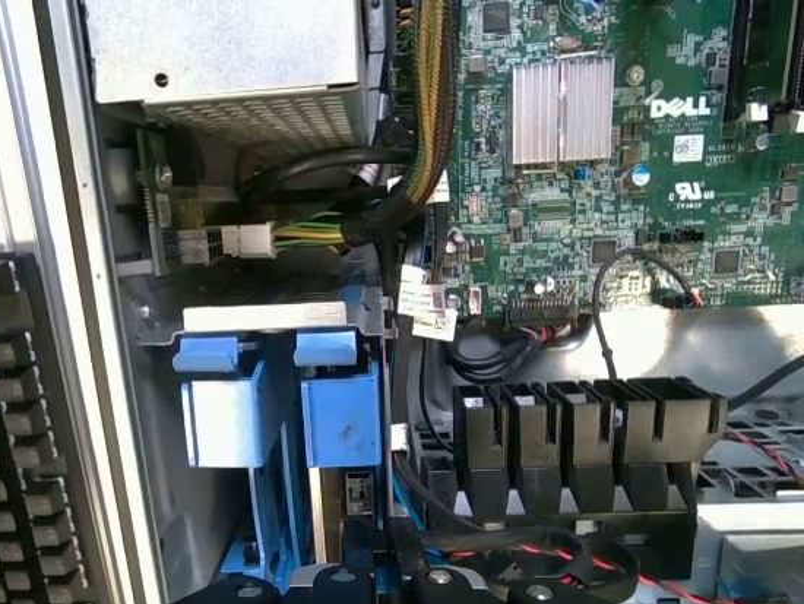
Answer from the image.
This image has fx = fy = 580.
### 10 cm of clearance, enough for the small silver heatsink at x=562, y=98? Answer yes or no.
Yes

